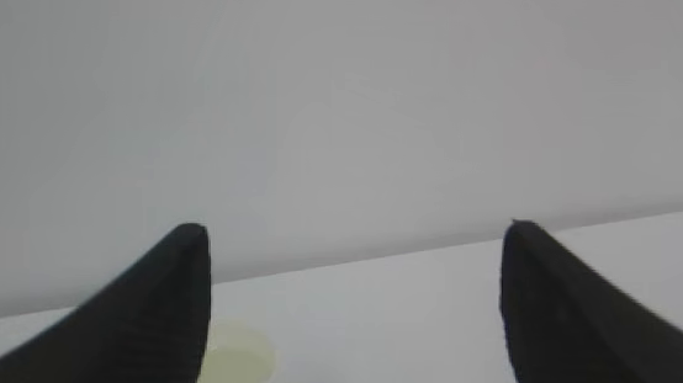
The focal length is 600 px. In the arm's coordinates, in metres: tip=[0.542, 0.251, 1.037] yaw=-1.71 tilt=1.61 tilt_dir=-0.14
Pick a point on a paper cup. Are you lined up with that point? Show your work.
Paper cup: at (236, 379)
Where the gripper would land if lowered vertically: below the picture
Error right in the picture ≈ -0.068 m
Error up in the picture ≈ 0.203 m
Picture right, in the arm's axes = (cos(yaw), sin(yaw)) = (cos(-1.71), sin(-1.71)) = (-0.139, -0.990)
Picture up, in the arm's axes = (-sin(yaw), cos(yaw)) = (0.990, -0.139)
Move = error right × picture right + error up × picture up = -0.068 × (-0.139, -0.990) + 0.203 × (0.990, -0.139) = (0.210, 0.039) m
Target = tip + move = (0.542, 0.251) + (0.210, 0.039) = (0.752, 0.290) m
Length of the move = √(0.210² + 0.039²) = 0.214 m
Lined up (within 0.02 m)? 0.214 ≥ 0.02, so no
